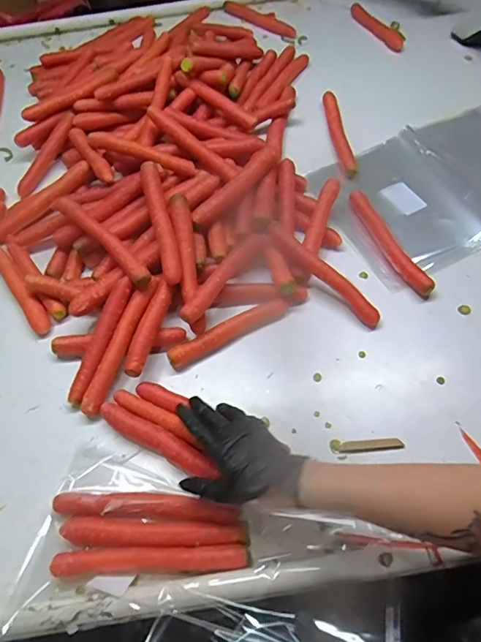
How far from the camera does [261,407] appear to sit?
22.76 inches

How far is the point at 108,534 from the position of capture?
0.487 m

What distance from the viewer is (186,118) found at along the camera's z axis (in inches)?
30.62

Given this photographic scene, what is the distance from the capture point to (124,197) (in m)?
0.688

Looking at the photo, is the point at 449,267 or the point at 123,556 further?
the point at 449,267

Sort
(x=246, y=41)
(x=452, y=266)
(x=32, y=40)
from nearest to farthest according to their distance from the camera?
(x=452, y=266)
(x=246, y=41)
(x=32, y=40)

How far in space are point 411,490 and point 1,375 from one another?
1.708 feet

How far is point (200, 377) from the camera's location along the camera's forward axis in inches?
23.84

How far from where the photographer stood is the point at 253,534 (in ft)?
1.625

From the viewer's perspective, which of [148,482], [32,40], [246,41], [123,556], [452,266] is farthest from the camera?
[32,40]

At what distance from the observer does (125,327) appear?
600mm

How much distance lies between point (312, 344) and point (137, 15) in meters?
0.948

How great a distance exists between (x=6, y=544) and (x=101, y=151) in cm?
58.3

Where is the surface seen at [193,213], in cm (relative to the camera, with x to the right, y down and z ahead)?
(-6.7, -15.2, 66.6)

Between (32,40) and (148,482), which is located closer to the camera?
(148,482)

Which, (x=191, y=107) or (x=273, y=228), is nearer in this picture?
(x=273, y=228)

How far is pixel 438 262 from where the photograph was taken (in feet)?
2.227

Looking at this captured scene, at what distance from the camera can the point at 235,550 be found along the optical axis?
0.478 meters

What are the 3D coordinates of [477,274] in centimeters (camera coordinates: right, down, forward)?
(33.1, -6.5, 65.6)

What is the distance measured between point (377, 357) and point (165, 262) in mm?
301

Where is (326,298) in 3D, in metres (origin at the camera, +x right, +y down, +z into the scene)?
(0.118, -0.031, 0.644)

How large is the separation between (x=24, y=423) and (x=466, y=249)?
64.5cm

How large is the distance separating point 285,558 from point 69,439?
0.289 metres
